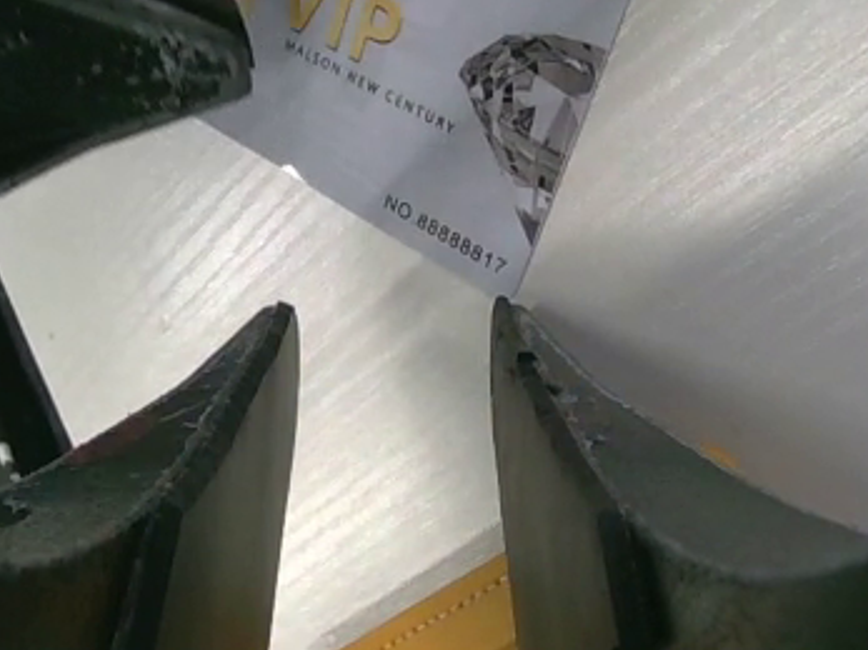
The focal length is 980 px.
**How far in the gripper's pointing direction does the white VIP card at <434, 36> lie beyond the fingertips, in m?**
0.039 metres

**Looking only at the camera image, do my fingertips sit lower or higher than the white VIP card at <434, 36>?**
lower

